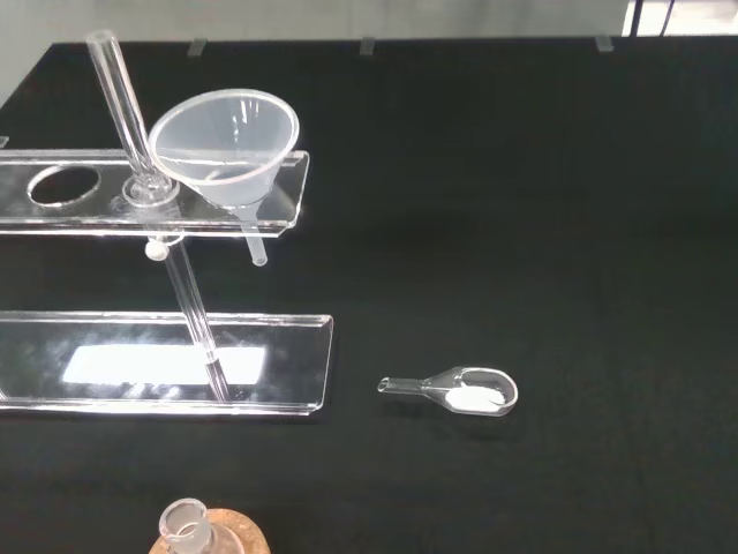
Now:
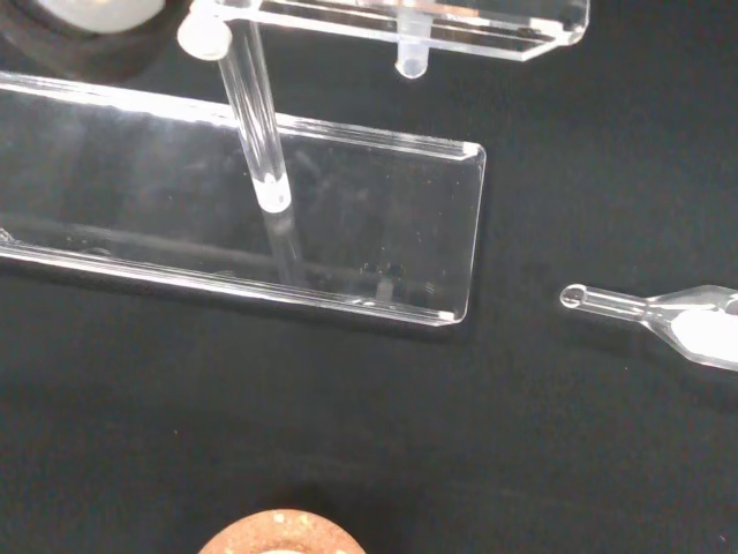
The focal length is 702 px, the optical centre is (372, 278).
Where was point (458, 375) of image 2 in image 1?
[319, 439]
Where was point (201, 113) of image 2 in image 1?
[164, 319]
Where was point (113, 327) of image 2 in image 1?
[110, 438]
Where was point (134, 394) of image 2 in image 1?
[121, 473]
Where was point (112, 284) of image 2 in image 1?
[110, 415]
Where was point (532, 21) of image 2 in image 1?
[276, 221]
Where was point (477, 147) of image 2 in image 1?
[329, 316]
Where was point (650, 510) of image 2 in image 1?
[436, 499]
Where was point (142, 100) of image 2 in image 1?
[131, 316]
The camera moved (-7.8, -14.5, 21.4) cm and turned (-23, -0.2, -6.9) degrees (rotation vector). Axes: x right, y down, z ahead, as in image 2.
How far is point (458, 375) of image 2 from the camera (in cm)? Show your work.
Same point in image 1: (319, 439)
Lens distortion: small
Corrected for the turn = (319, 439) rotated by (23, 0.2, 6.9) degrees = (320, 146)
Disparity in y = 146 - 375 = -229 px
Pixels from centre = 146 - 278 = -132 px
Depth = (focal length * move down - pixels from centre * move ahead) / disparity = (702 * (-14.5) - (-132) * 21.4) / (-229) = (-10179 - (-2824.8)) / (-229) = -7354.2 / (-229) = 32.1 cm
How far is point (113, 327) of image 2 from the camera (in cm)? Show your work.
Same point in image 1: (110, 438)
Lens distortion: small
Corrected for the turn = (110, 438) rotated by (23, 0.2, 6.9) degrees = (113, 120)
Disparity in y = 120 - 327 = -207 px
Pixels from centre = 120 - 278 = -158 px
Depth = (focal length * move down - pixels from centre * move ahead) / disparity = (702 * (-14.5) - (-158) * 21.4) / (-207) = (-10179 - (-3381.2)) / (-207) = -6797.8 / (-207) = 32.8 cm
